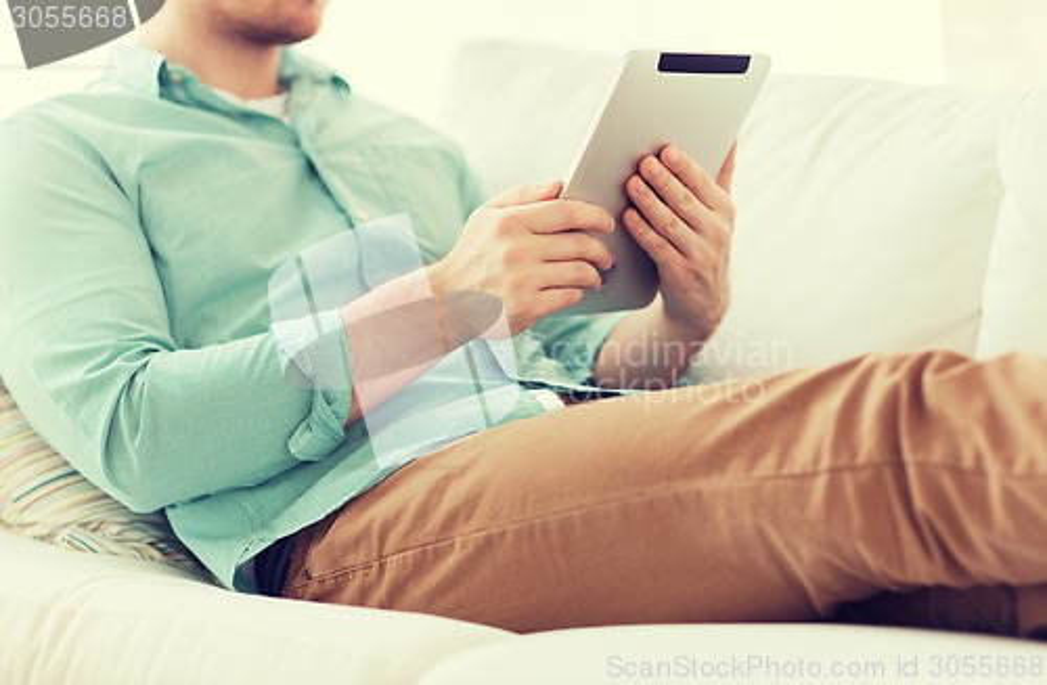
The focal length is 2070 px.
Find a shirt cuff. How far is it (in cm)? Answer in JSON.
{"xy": [319, 376], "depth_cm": 157.2}
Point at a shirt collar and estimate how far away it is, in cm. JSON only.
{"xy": [166, 74], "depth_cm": 187.6}
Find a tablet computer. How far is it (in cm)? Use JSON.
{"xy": [645, 130], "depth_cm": 166.8}
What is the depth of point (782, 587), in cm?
137.8
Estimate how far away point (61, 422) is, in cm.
162.2
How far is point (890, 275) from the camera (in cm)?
180.3
